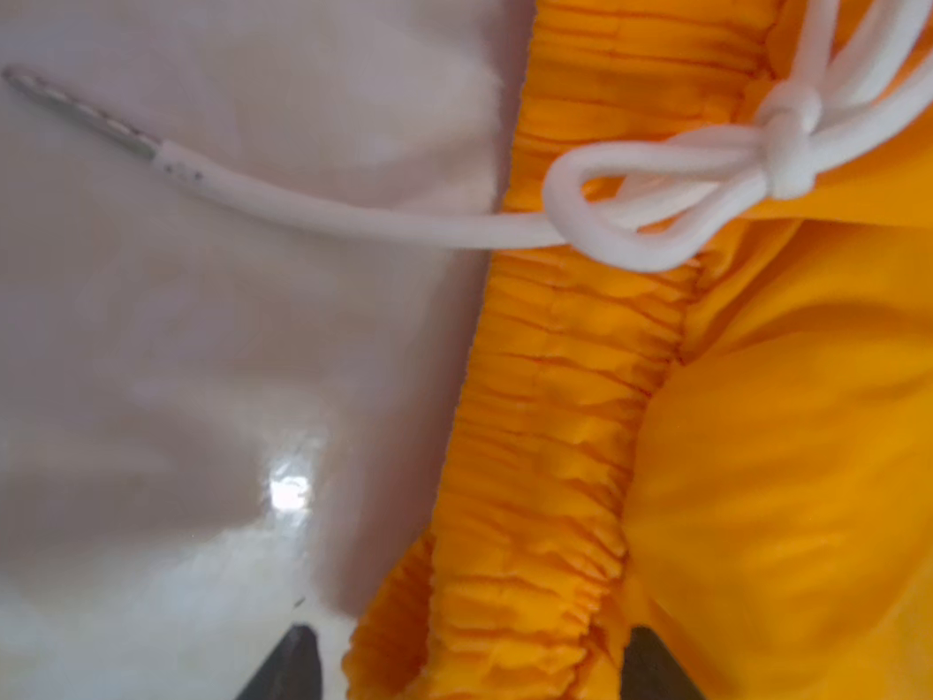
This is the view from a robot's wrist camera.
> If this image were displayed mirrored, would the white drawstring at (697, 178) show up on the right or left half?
Left
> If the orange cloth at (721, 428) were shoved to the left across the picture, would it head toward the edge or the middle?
The middle
